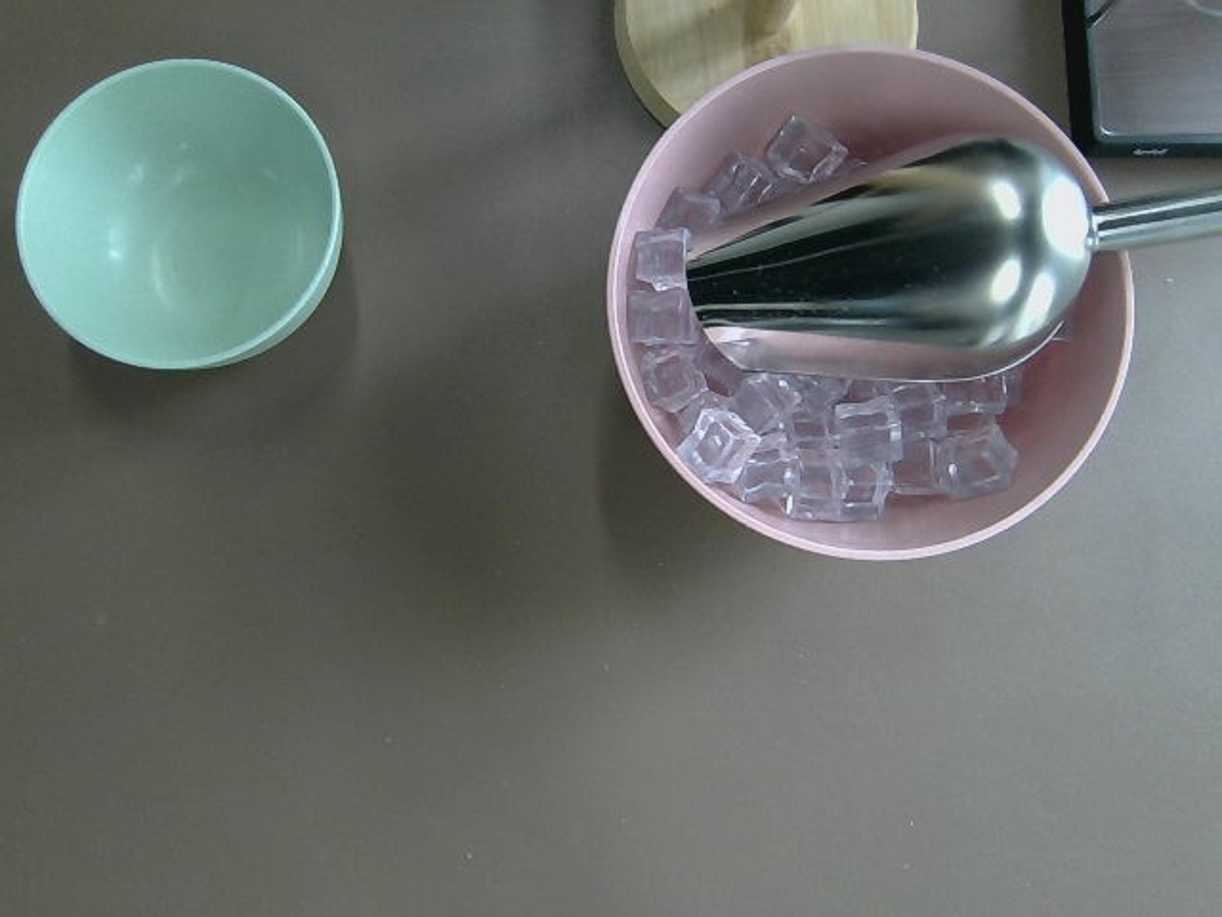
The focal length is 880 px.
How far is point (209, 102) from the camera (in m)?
0.387
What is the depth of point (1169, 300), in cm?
43.3
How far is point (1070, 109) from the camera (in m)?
0.442
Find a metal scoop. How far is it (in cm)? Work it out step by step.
Location: (936, 266)
Opposite edges: (710, 337), (1160, 196)
Size in pixels = √((1160 − 710)² + (337 − 196)²) = 472 px
Actual size ≈ 16.9 cm
Depth = focal length × actual size / size in pixels = 880 × 16.9 / 472 = 31.5 cm
